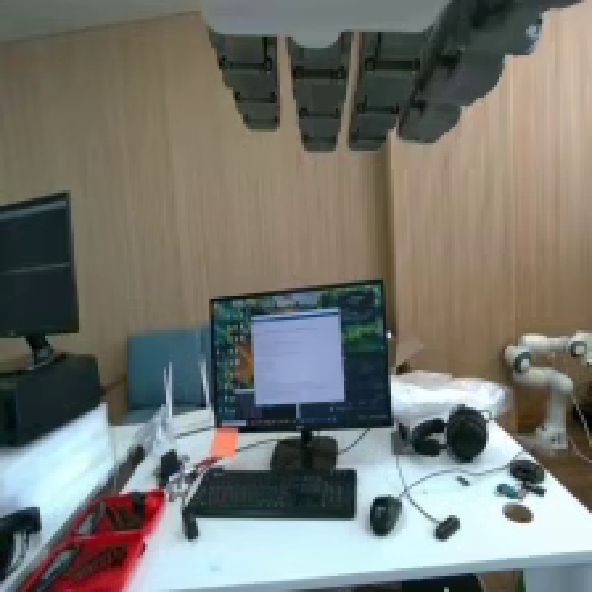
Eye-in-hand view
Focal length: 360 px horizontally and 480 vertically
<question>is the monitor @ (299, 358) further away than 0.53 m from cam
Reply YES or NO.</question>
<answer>YES</answer>
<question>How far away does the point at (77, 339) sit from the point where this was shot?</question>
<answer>About 2.92 m</answer>
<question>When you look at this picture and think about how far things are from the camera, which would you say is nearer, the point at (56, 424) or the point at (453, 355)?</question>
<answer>The point at (56, 424)</answer>
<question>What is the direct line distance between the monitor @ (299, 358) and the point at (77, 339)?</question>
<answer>About 2.57 m</answer>
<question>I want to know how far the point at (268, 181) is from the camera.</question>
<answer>About 2.81 m</answer>
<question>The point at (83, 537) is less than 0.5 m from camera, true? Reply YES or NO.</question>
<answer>NO</answer>
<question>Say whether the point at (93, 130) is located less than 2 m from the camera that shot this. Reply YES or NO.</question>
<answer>NO</answer>
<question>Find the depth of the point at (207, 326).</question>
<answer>About 2.72 m</answer>
